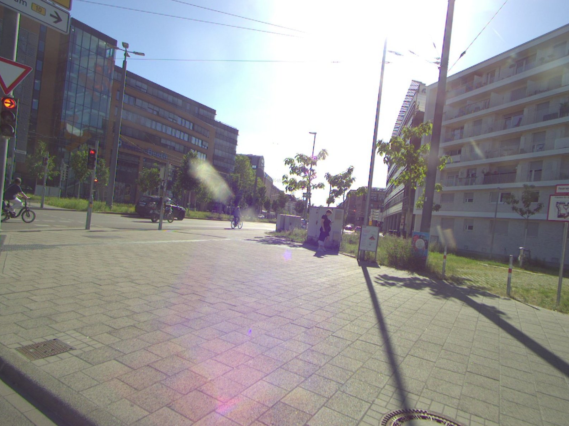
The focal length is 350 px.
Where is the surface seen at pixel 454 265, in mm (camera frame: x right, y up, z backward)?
(7569, -2240, -15471)

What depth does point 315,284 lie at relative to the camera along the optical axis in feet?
24.0

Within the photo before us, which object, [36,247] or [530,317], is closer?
[530,317]

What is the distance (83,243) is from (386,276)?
8.53 metres

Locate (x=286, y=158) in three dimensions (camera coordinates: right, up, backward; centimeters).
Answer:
(12, 354, -2386)

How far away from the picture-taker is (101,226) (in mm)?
17055

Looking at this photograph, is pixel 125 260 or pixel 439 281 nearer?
pixel 125 260

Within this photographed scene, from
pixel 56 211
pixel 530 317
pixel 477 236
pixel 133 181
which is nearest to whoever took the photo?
pixel 530 317

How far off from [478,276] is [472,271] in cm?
199

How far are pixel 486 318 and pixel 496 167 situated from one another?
127 feet

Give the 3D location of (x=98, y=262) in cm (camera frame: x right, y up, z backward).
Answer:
(-386, -100, -733)

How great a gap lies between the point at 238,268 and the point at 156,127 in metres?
79.6

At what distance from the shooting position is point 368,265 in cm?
1150

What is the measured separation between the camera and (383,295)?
679cm

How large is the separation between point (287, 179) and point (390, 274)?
1525 centimetres

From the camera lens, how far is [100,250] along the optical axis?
8868 millimetres

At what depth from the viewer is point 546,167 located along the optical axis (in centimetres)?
3288

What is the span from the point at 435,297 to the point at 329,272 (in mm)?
2785

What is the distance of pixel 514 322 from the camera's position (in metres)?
5.71

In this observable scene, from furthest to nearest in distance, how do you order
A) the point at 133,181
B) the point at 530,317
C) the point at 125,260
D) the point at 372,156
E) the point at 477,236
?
the point at 133,181 > the point at 477,236 > the point at 372,156 > the point at 125,260 > the point at 530,317

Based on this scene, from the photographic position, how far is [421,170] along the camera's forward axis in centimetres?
1459

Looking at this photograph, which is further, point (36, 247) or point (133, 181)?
point (133, 181)

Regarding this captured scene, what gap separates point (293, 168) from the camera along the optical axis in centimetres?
2339
